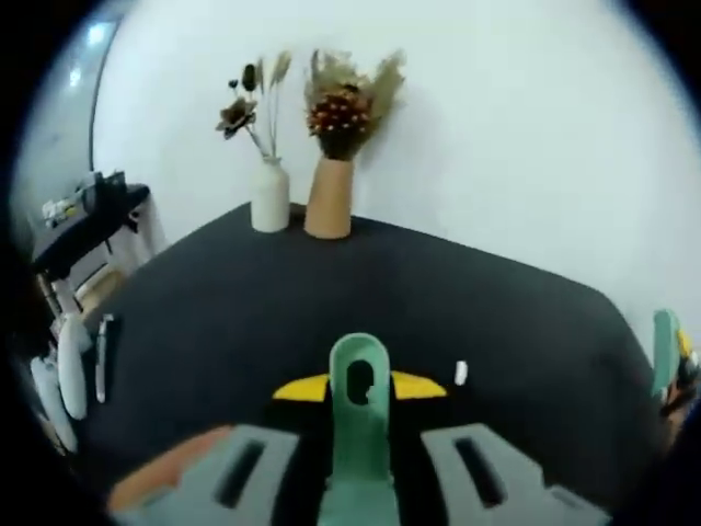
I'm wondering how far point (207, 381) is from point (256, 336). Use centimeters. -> Around 7.2 centimeters, point to point.
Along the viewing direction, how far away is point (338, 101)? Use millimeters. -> Maybe 271 millimeters.
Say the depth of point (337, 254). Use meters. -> 0.372 meters or so.
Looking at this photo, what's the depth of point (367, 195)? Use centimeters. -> I'd estimate 50.7 centimeters.
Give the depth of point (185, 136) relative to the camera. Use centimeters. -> Estimated at 50.2 centimeters.
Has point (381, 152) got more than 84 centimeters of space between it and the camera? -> No
